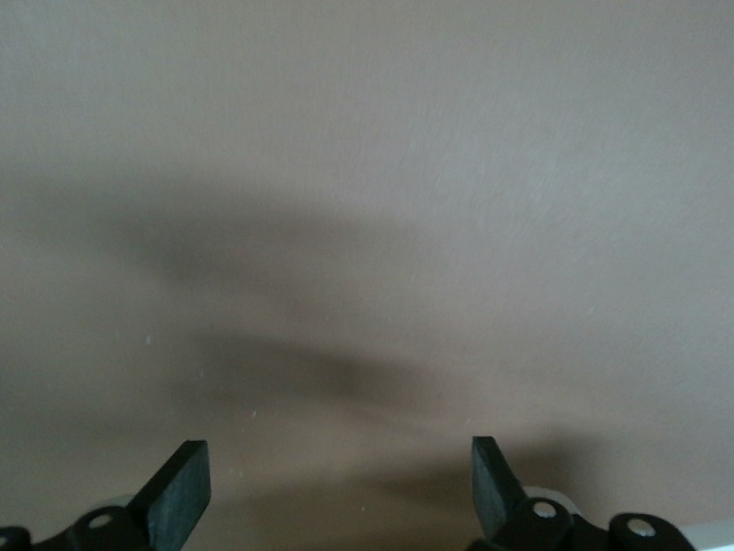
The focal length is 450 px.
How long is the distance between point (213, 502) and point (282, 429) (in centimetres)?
5.7

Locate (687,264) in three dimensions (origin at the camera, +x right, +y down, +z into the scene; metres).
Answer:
(0.153, -0.008, 0.213)

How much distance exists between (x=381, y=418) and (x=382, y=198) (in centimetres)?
11.0

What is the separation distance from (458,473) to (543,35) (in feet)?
0.705

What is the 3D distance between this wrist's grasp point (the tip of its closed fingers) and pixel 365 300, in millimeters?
73

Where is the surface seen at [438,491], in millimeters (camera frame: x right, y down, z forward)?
(36, 112, 235)

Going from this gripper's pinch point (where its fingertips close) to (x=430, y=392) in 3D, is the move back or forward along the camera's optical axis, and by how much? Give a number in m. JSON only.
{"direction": "forward", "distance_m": 0.060}

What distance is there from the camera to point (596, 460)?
23.2 centimetres

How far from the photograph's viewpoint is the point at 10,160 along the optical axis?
0.200m

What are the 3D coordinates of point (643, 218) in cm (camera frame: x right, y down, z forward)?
(12.9, -2.9, 20.8)

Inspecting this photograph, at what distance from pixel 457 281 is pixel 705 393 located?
0.143 m

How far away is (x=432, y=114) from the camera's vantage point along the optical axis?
198 millimetres

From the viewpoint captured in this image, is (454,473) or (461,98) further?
(454,473)

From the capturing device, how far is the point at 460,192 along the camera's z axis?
0.205m

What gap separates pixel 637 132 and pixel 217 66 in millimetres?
191

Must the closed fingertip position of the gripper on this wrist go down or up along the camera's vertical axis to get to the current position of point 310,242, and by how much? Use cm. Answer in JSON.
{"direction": "up", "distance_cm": 8.0}

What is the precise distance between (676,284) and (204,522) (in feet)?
0.892

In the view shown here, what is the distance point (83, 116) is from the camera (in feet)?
0.646

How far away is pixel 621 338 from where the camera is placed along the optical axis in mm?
219

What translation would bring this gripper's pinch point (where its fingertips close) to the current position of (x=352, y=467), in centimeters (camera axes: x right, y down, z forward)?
(0.1, 3.6, 6.8)

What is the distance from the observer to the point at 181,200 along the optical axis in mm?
205

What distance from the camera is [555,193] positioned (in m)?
0.206

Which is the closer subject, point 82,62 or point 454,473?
point 82,62

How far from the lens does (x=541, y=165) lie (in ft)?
0.667
